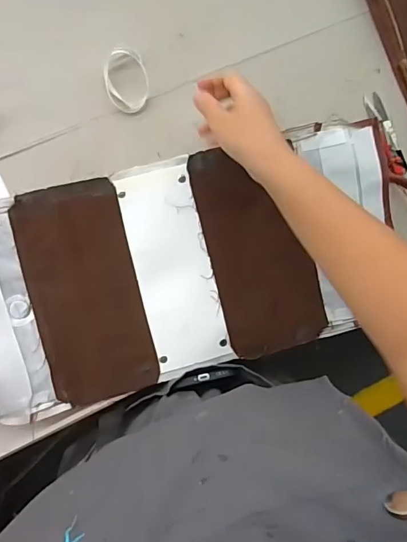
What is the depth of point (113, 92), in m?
0.492
